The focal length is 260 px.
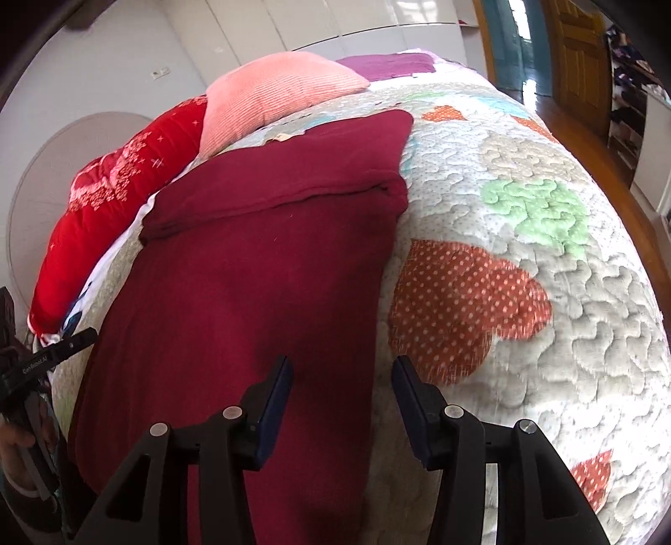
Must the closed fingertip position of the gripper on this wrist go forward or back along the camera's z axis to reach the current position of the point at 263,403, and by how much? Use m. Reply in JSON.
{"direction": "back", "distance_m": 0.047}

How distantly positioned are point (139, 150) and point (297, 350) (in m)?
0.73

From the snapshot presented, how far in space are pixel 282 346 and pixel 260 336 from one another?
1.8cm

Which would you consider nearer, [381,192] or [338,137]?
[381,192]

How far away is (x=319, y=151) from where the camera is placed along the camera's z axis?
247mm

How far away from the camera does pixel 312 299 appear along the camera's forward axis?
0.517 feet

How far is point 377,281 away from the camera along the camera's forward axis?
15.5 cm

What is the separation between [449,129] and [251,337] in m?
0.30

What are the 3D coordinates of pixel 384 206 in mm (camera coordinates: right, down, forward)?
(36, -67, 185)

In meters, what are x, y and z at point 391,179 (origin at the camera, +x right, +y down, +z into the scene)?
(0.044, -0.096, 0.193)

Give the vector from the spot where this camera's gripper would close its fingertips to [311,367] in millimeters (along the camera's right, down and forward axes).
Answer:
(-14, 1, 3)

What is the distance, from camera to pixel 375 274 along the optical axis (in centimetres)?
15.7

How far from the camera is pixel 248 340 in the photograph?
15.2 centimetres

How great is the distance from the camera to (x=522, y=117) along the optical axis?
0.23 m

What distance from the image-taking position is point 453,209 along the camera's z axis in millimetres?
170

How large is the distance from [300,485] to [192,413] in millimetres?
83

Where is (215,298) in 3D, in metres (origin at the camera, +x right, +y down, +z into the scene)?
(-0.093, 0.002, 0.183)

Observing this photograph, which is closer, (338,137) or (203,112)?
(338,137)

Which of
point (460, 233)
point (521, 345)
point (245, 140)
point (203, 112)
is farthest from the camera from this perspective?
point (203, 112)

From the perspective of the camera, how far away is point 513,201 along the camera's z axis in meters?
0.16

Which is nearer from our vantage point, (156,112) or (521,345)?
(521,345)

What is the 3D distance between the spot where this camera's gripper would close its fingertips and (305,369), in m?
0.02

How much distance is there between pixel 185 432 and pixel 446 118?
387 millimetres

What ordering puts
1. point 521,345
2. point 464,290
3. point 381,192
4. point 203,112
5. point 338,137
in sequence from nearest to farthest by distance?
point 521,345 → point 464,290 → point 381,192 → point 338,137 → point 203,112

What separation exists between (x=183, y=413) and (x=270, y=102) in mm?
587

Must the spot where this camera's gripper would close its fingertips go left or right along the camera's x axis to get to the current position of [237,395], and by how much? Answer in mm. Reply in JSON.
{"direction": "left", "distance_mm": 58}

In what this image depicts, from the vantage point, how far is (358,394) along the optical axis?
0.12 m
